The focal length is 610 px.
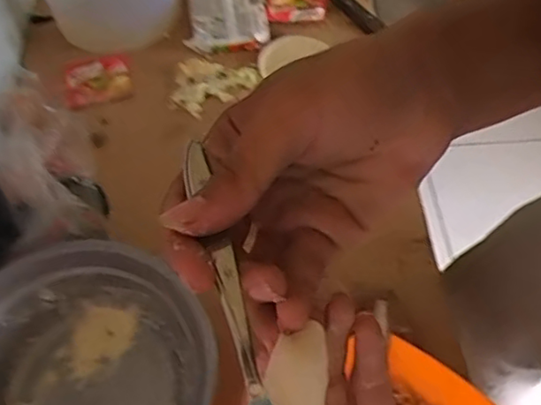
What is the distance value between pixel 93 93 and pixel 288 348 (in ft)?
2.018

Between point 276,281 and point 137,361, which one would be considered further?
point 137,361

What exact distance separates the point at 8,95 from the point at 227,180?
528mm

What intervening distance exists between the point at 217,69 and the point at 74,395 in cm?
42.0

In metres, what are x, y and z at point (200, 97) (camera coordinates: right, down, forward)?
(-0.086, -0.129, 0.735)

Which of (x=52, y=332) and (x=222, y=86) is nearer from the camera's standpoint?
(x=52, y=332)

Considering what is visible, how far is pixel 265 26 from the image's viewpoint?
0.767 metres

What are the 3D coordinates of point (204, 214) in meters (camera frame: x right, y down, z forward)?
(-0.025, 0.005, 0.229)

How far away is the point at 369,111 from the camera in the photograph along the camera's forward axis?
0.230 m

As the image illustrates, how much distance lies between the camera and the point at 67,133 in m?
0.717

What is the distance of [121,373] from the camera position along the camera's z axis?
0.570 metres

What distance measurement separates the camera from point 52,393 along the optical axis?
1.856 ft

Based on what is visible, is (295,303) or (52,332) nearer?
(295,303)

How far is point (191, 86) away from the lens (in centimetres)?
74.6

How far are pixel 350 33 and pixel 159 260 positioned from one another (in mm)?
427

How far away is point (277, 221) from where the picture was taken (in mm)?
273

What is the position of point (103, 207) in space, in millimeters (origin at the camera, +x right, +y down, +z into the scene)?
(-189, 6, 679)

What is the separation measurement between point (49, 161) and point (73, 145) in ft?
0.128

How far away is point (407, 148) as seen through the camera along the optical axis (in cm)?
26.2

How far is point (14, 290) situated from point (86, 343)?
8.7 centimetres

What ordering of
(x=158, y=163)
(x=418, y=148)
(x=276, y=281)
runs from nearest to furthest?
(x=276, y=281), (x=418, y=148), (x=158, y=163)

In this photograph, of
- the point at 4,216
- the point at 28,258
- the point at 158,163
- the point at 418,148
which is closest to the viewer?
the point at 418,148

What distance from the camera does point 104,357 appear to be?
0.584 m
